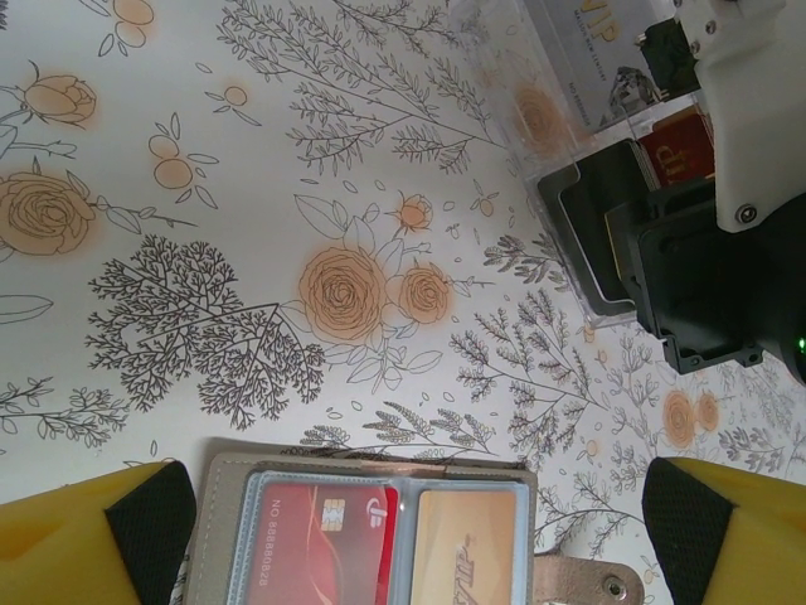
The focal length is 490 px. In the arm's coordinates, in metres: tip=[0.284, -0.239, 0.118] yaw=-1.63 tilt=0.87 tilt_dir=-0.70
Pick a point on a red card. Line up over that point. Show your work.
Red card: pixel (323, 551)
Spot straight below the gripper: (254, 449)
Gap right in the image ≈ 0.024 m
Gap up in the image ≈ -0.036 m
Image right, in the arm's axes = (cos(yaw), sin(yaw)) = (cos(-1.63), sin(-1.63)) = (-0.059, -0.998)
Image up, in the arm's axes = (-sin(yaw), cos(yaw)) = (0.998, -0.059)
Move = gap right * image right + gap up * image up = 0.024 * (-0.059, -0.998) + (-0.036) * (0.998, -0.059) = (-0.037, -0.022) m
Goal = tip + move = (0.284, -0.239) + (-0.037, -0.022) = (0.247, -0.261) m
Distance to move = sqrt((-0.037)^2 + (-0.022)^2) = 0.043 m
Already lined up (within 0.02 m)? 0.043 >= 0.02, so no
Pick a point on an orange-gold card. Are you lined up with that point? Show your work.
Orange-gold card: pixel (466, 528)
Spot straight below the gripper: (254, 449)
Gap right in the image ≈ 0.091 m
Gap up in the image ≈ -0.038 m
Image right, in the arm's axes = (cos(yaw), sin(yaw)) = (cos(-1.63), sin(-1.63)) = (-0.059, -0.998)
Image up, in the arm's axes = (-sin(yaw), cos(yaw)) = (0.998, -0.059)
Move = gap right * image right + gap up * image up = 0.091 * (-0.059, -0.998) + (-0.038) * (0.998, -0.059) = (-0.043, -0.089) m
Goal = tip + move = (0.284, -0.239) + (-0.043, -0.089) = (0.241, -0.328) m
Distance to move = sqrt((-0.043)^2 + (-0.089)^2) = 0.099 m
Lined up (within 0.02 m)? 0.099 >= 0.02, so no
